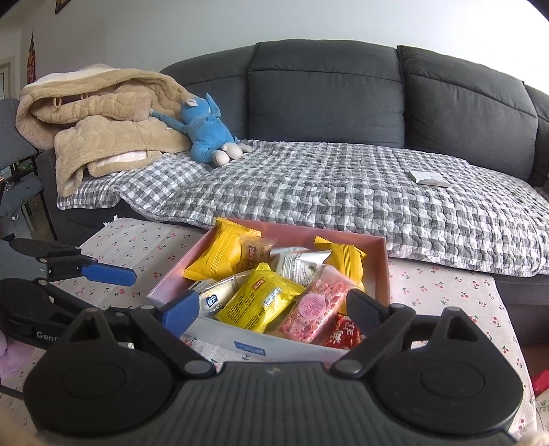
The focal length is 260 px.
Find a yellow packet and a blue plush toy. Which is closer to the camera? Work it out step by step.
Yellow packet: at (267, 293), depth ≈ 25.5 cm
Blue plush toy: at (214, 144), depth ≈ 73.8 cm
Depths: 25.5 < 73.8
Answer: yellow packet
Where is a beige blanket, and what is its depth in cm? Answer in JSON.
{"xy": [90, 113], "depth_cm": 67.4}
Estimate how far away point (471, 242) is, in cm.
31.8
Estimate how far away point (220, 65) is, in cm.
90.2
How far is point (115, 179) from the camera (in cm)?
63.1
